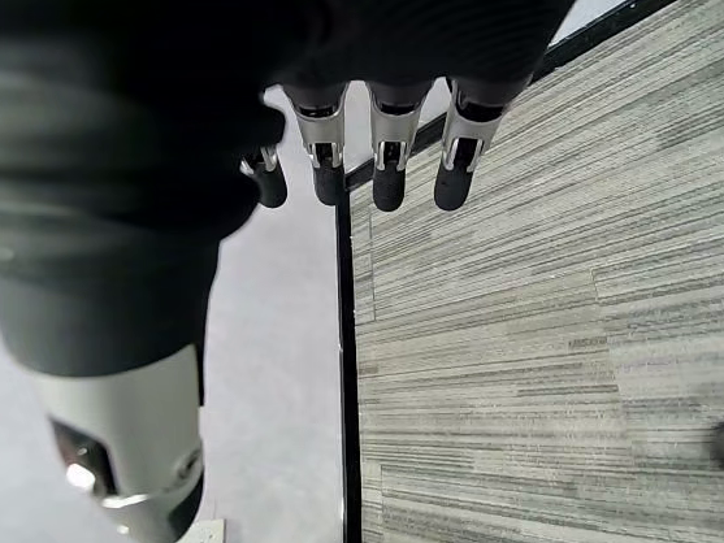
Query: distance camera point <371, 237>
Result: It's roughly 1042 millimeters from the lens.
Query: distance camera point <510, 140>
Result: Point <510, 140> sits about 805 millimeters away.
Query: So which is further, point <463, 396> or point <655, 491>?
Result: It would be point <463, 396>.
